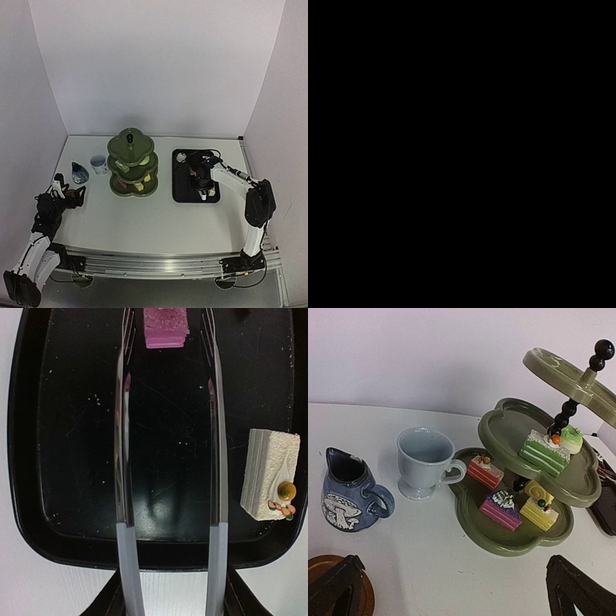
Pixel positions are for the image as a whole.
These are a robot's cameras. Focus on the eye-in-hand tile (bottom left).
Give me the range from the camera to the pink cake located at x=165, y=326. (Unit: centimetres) 11.9 cm
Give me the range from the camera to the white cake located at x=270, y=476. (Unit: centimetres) 14.3 cm
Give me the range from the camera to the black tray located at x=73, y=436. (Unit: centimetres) 15.7 cm
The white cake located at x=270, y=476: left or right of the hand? right
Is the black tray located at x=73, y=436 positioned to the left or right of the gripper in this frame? left
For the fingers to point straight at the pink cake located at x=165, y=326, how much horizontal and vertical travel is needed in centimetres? 0.5 cm to the left, 11.1 cm up
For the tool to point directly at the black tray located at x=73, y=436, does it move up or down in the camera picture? up
